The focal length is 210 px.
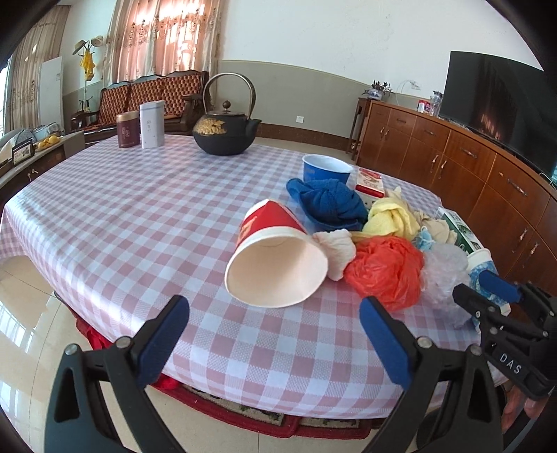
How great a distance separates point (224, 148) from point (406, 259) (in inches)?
15.75

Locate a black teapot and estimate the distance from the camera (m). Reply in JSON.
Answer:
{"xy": [226, 132], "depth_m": 0.392}

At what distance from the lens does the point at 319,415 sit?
13.5 centimetres

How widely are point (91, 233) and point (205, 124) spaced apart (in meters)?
0.313

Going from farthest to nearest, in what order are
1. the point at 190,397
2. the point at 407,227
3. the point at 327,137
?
the point at 327,137, the point at 190,397, the point at 407,227

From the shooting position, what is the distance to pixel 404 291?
154mm

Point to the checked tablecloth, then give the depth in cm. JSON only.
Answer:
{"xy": [139, 216], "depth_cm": 23.9}

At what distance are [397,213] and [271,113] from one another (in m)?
2.526

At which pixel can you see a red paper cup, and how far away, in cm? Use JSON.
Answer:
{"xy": [274, 254], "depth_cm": 16.2}

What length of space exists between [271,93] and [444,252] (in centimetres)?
259.5

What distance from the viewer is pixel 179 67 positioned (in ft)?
5.816

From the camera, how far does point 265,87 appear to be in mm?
2054

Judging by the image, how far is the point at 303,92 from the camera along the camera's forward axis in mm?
2084

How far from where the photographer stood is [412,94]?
1.493m

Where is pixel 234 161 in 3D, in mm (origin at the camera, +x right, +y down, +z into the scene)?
(-80, -161, 424)

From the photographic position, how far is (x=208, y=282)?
6.99 inches

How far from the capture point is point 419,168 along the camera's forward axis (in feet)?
3.788

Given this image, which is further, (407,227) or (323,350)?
(407,227)

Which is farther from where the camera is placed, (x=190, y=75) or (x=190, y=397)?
(x=190, y=75)

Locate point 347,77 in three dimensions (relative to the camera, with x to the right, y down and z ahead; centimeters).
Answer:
(91.9, -193.5, 192.5)
